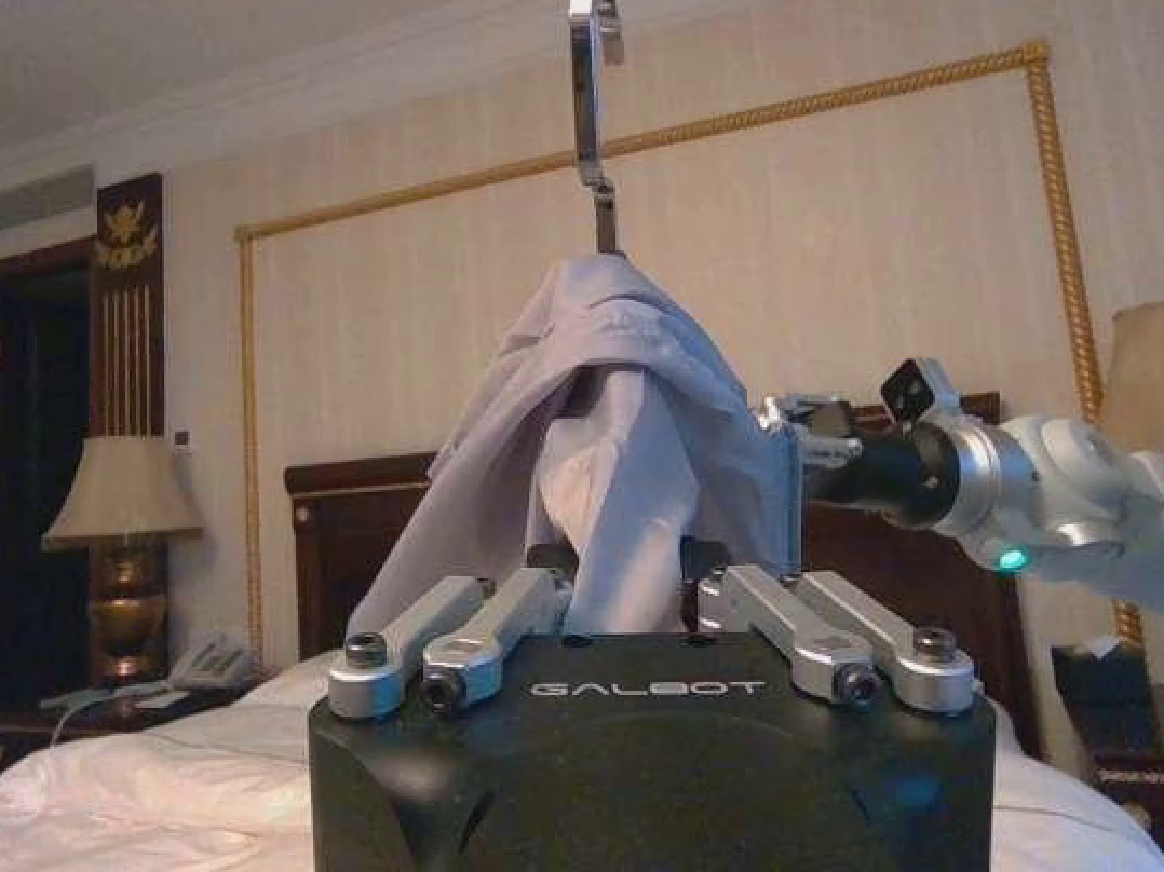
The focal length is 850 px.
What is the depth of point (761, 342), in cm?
213.3
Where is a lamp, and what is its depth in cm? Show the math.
Location: (124, 506)
Edges: (90, 663), (145, 436)
Apparent size = √((145 − 90)² + (663 − 436)²) = 234 px
True size ≈ 73.2 cm
Depth = focal length × true size ÷ apparent size = 850 × 73.2 ÷ 234 = 265.9 cm
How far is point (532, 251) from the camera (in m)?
2.405
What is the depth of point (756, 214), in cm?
217.3
